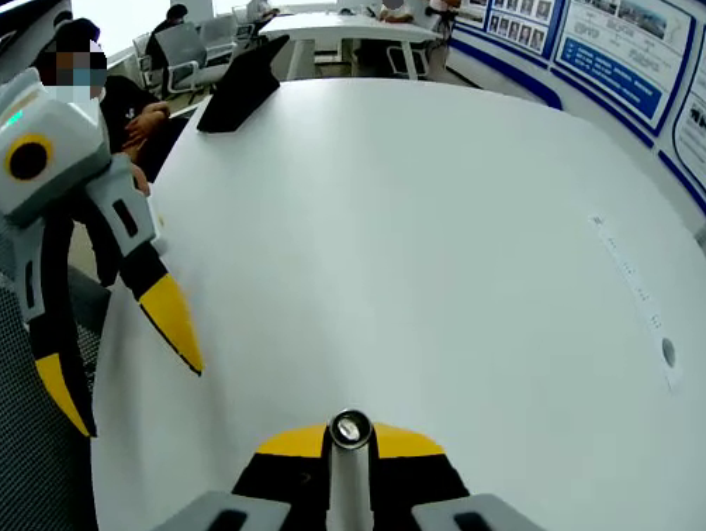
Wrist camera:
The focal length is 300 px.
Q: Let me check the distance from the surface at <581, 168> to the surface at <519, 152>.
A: 159 mm
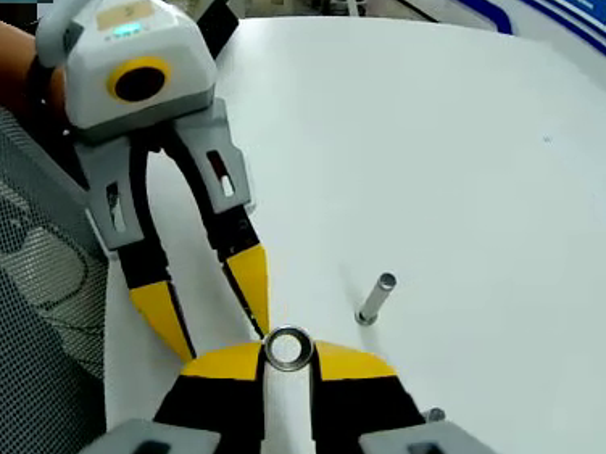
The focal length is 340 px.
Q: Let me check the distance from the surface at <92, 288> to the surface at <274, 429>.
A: 188 mm
